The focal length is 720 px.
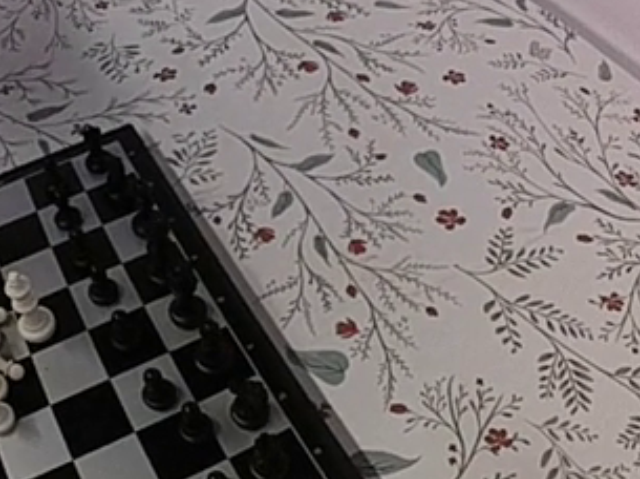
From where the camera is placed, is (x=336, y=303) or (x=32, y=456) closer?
(x=32, y=456)

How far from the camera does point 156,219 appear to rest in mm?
387

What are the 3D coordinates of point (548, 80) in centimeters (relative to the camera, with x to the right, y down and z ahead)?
(17.3, -11.9, 51.3)

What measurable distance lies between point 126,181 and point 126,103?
105 mm

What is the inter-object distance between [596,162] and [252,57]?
25.9 cm

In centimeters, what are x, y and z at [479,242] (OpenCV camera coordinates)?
(9.2, 0.2, 40.7)

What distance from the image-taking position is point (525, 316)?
1.229 feet

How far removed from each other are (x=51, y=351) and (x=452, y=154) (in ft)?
0.898

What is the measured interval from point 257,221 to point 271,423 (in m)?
0.137

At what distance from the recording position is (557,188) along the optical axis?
43.9 centimetres

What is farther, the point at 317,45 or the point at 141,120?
the point at 317,45

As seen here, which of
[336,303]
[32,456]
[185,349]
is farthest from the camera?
[336,303]

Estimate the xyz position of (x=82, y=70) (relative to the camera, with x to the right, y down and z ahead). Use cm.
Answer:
(-17.9, -12.7, 51.0)

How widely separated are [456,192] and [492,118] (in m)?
0.080

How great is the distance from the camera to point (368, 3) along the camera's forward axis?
57.8cm

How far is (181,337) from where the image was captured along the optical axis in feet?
1.121

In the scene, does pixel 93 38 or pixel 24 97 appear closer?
pixel 24 97

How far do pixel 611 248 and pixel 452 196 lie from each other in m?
0.103

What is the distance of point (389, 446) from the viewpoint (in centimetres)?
32.5

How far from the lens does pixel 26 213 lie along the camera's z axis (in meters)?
0.391

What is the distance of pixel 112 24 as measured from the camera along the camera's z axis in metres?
0.552

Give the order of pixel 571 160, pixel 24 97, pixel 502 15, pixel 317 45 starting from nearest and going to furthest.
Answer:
pixel 571 160, pixel 24 97, pixel 317 45, pixel 502 15

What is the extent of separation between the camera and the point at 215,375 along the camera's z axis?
0.328 meters
